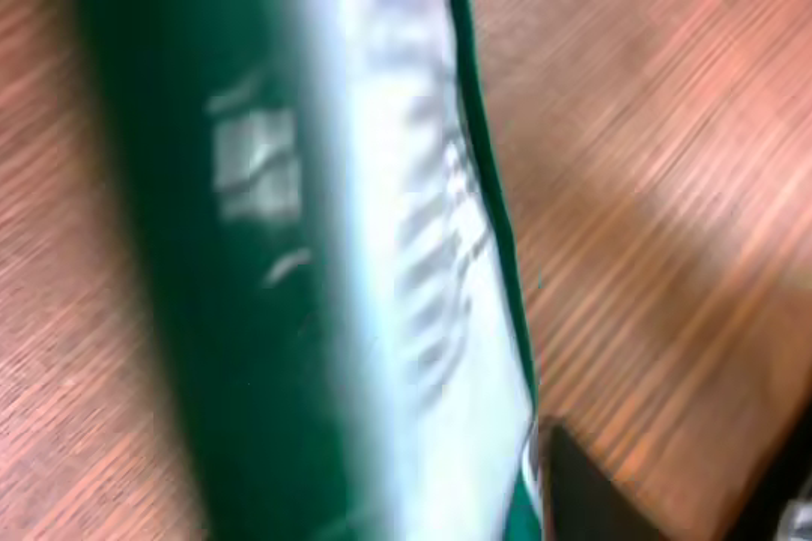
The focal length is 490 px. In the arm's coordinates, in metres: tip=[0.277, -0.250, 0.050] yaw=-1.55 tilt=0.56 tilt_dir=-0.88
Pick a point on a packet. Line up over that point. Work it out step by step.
Packet: pixel (339, 256)
Spot straight below the gripper: (344, 351)
Offset right in the picture ≈ -0.001 m
Offset up in the picture ≈ 0.031 m
Picture right, in the arm's axes = (cos(yaw), sin(yaw)) = (cos(-1.55), sin(-1.55)) = (0.021, -1.000)
Picture up, in the arm's axes = (-sin(yaw), cos(yaw)) = (1.000, 0.021)
Move = offset right × picture right + offset up × picture up = -0.001 × (0.021, -1.000) + 0.031 × (1.000, 0.021) = (0.031, 0.002) m
Goal = tip + move = (0.277, -0.250) + (0.031, 0.002) = (0.308, -0.248) m
Distance to move = √(0.031² + 0.002²) = 0.031 m
Lined up to begin with (within 0.02 m)? 0.031 ≥ 0.02, so no
